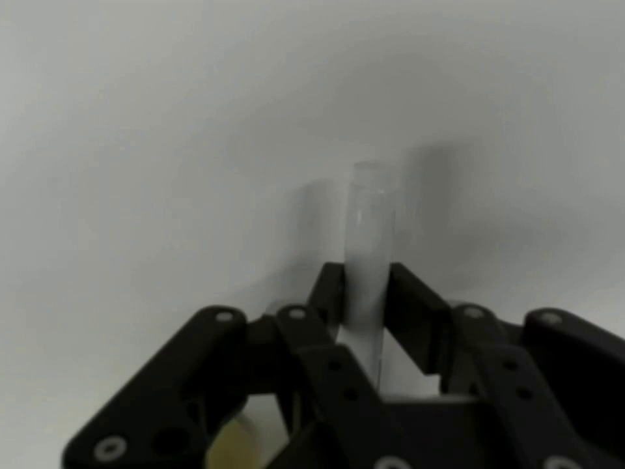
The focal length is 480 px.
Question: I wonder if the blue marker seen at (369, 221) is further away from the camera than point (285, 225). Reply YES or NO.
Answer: NO

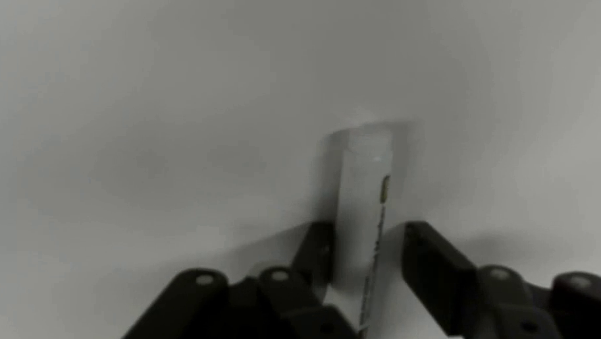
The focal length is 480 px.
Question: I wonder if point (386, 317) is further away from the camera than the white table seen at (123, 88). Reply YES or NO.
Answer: YES

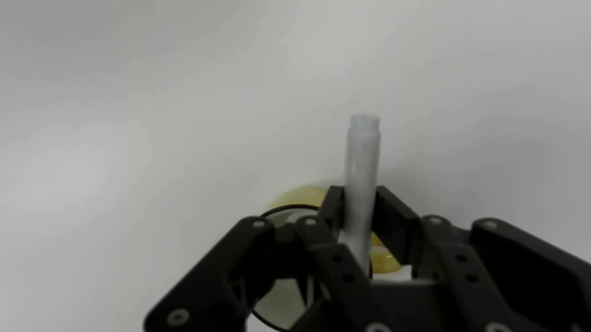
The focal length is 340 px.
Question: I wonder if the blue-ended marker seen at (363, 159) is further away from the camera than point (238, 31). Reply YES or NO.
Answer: NO

